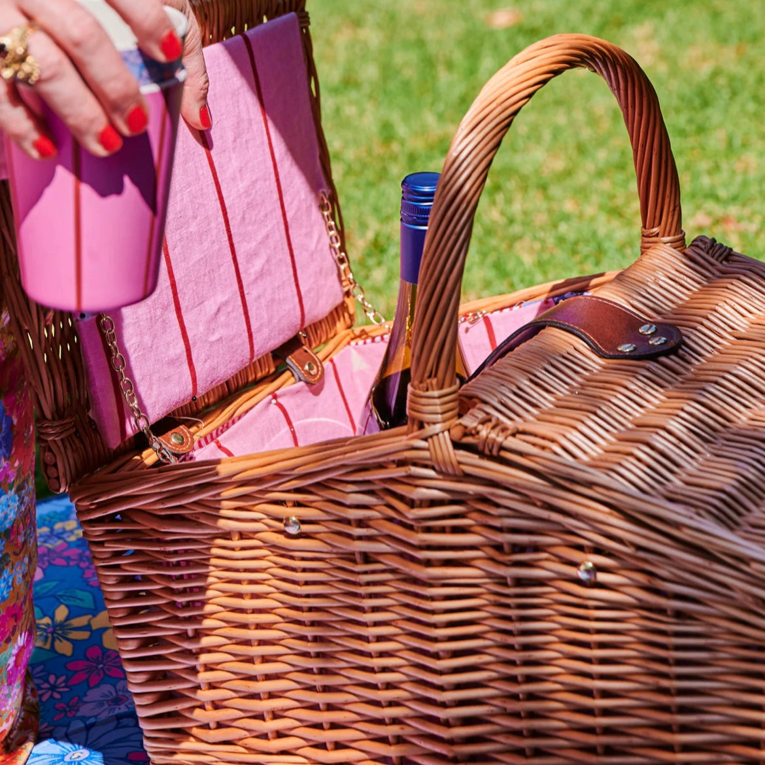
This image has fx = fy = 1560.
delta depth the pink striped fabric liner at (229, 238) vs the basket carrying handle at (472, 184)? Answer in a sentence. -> From the viewpoint, the pink striped fabric liner at (229, 238) is farther than the basket carrying handle at (472, 184) by approximately 221 mm.
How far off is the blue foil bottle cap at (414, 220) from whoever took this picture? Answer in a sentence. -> The blue foil bottle cap at (414, 220) is at a depth of 879 mm.
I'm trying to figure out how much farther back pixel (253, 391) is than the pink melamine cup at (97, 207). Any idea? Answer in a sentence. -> From the camera, pixel (253, 391) is more distant than the pink melamine cup at (97, 207) by 323 mm.
